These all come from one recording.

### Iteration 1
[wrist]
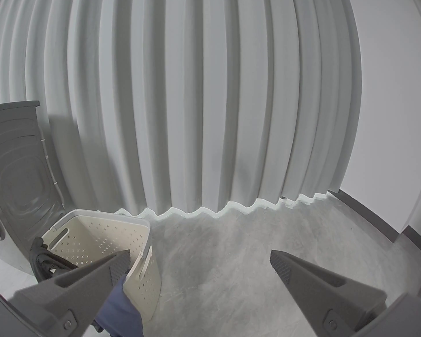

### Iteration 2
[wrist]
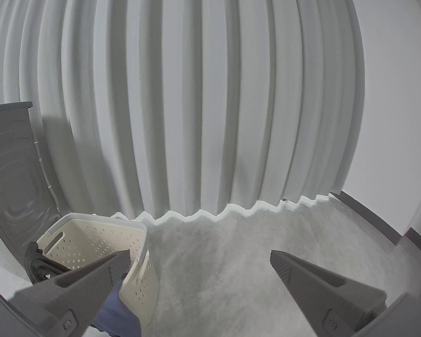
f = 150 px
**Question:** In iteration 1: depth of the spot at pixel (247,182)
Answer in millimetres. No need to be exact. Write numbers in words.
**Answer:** one thousand millimetres

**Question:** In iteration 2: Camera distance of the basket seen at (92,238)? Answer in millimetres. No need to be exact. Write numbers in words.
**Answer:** four hundred forty-four millimetres

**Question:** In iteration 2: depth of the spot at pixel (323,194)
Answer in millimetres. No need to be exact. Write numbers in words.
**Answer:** one thousand one hundred seventy-seven millimetres

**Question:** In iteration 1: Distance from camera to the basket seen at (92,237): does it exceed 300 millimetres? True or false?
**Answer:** true

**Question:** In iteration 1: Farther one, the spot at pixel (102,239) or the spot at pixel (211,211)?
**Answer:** the spot at pixel (211,211)

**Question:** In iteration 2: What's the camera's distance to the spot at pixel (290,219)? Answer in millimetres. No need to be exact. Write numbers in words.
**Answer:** nine hundred sixty millimetres

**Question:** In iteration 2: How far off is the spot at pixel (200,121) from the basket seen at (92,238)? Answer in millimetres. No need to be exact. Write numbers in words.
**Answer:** seven hundred fifty-seven millimetres

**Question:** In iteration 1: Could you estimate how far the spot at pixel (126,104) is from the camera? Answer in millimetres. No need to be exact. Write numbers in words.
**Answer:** seven hundred two millimetres

